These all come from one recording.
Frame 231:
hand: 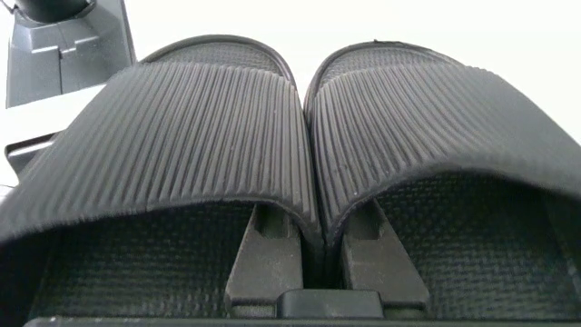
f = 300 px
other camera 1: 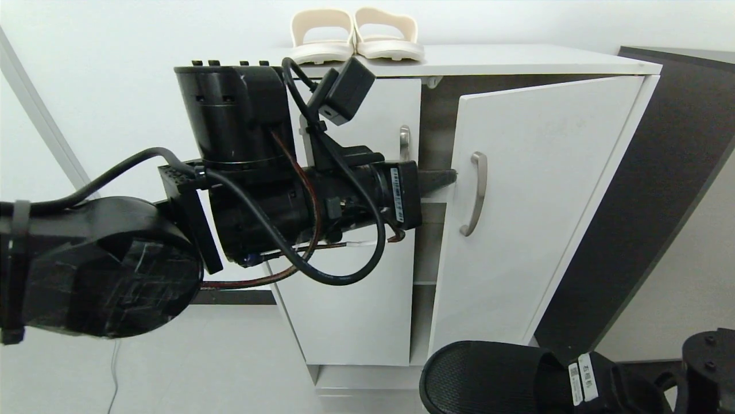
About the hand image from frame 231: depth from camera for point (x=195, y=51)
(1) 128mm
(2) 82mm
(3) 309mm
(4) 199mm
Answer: (1)
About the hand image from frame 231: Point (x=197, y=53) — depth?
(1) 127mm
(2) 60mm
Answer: (1)
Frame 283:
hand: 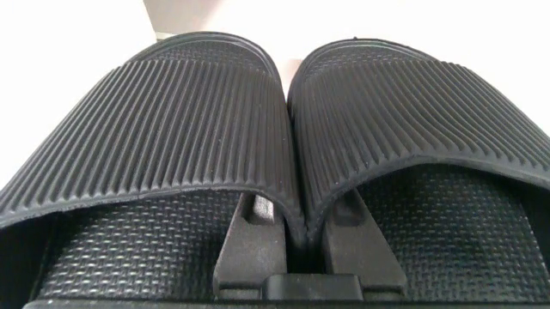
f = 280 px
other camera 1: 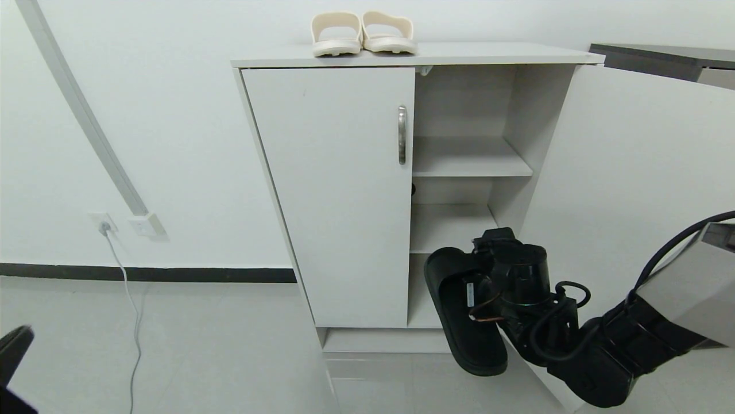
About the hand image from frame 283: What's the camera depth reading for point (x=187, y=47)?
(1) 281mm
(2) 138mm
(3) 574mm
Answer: (2)
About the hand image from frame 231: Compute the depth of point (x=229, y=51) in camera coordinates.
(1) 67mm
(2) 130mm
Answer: (2)
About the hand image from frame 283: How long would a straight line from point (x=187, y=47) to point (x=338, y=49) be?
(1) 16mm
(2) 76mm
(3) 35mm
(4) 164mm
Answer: (2)
